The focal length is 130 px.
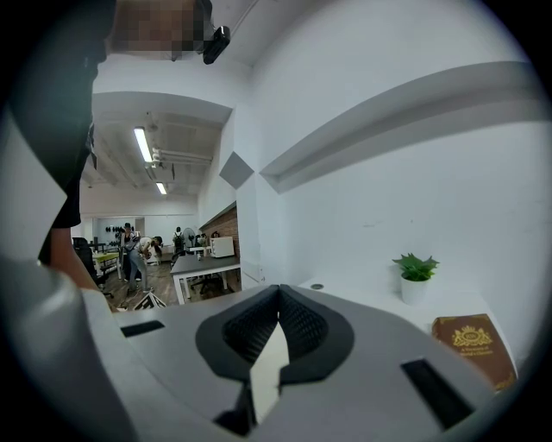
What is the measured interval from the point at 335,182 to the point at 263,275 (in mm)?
724

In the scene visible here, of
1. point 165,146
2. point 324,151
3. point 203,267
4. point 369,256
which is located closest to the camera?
point 369,256

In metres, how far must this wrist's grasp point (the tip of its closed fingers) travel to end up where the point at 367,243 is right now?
0.57

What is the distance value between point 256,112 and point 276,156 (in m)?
0.61

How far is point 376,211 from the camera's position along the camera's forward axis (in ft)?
1.55

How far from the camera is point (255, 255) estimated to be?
0.90m

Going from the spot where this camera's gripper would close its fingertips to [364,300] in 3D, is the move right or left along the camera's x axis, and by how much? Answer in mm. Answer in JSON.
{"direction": "right", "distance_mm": 357}

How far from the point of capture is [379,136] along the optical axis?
42.6cm

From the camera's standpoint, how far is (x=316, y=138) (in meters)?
0.57

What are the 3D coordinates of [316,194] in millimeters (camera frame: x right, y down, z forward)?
(222, -144, 720)

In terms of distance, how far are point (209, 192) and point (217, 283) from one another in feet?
7.51

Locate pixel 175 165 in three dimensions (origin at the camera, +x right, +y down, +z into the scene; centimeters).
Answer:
(-281.0, -149.3, 286.4)

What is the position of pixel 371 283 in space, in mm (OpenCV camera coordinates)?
(417, 286, 475)

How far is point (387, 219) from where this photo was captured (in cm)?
43.6

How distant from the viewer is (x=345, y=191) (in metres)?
0.58

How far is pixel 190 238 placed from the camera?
409.1cm

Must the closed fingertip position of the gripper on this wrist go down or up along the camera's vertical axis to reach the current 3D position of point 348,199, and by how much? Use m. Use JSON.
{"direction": "up", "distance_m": 0.148}

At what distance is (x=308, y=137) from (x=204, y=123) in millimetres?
2433

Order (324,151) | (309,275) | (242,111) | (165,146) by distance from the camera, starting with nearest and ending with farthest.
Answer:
(324,151)
(309,275)
(242,111)
(165,146)

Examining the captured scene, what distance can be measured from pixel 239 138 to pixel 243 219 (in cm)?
63.7

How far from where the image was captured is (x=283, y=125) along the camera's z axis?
0.68 meters

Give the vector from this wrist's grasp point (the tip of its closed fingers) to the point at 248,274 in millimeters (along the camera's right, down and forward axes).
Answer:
(-224, 382, 860)

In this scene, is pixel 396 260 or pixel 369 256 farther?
pixel 369 256

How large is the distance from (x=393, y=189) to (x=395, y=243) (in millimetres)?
214

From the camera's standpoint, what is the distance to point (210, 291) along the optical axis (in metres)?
2.58

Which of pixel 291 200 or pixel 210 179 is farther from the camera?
pixel 210 179

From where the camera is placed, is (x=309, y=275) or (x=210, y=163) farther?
(x=210, y=163)
